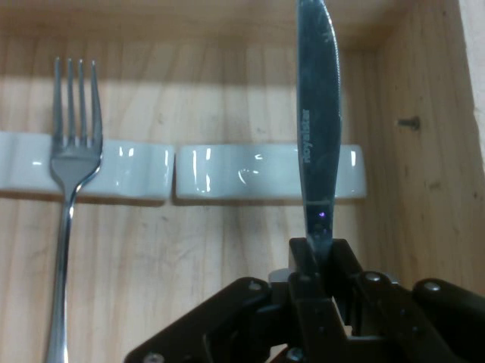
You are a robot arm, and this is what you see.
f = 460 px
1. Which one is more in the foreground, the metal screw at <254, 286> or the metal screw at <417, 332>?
the metal screw at <417, 332>
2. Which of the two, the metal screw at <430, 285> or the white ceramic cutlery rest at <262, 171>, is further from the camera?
the white ceramic cutlery rest
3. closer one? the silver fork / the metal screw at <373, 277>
the metal screw
